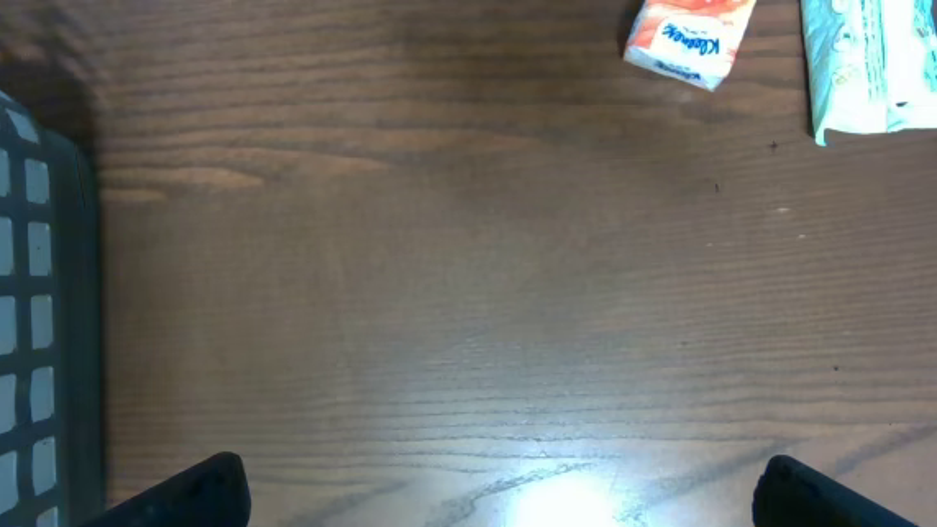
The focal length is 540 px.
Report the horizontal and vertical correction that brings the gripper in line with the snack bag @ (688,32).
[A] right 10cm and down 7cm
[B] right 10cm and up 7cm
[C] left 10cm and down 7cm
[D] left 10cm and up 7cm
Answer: [B]
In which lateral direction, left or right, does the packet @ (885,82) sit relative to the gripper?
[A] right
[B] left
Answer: [A]
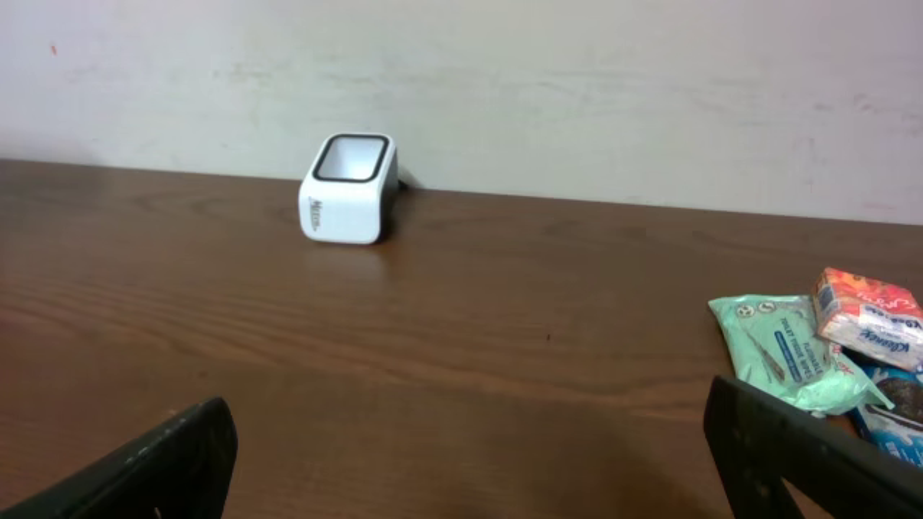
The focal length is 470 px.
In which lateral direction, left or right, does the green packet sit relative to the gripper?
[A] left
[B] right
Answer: [B]
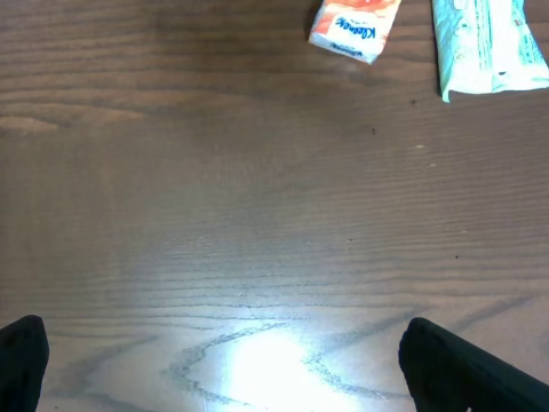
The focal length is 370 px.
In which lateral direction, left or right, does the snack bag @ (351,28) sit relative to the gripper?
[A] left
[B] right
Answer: [B]
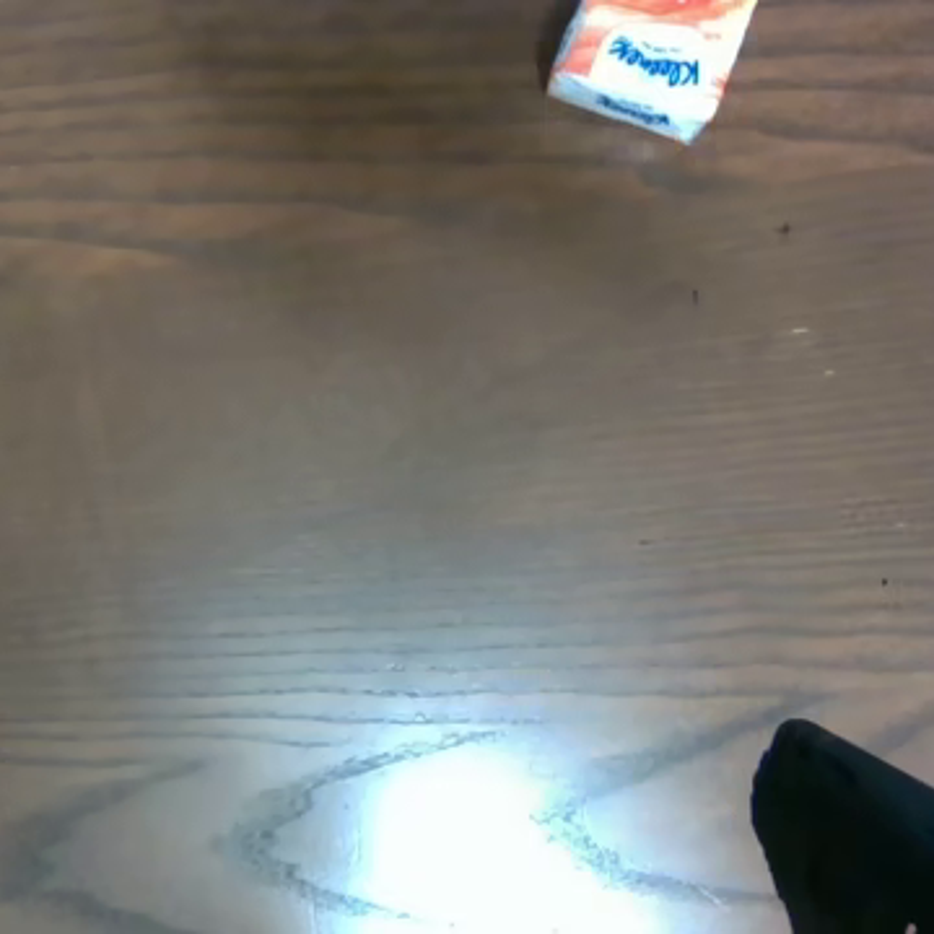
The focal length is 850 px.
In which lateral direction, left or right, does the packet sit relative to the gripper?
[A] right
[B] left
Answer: [A]
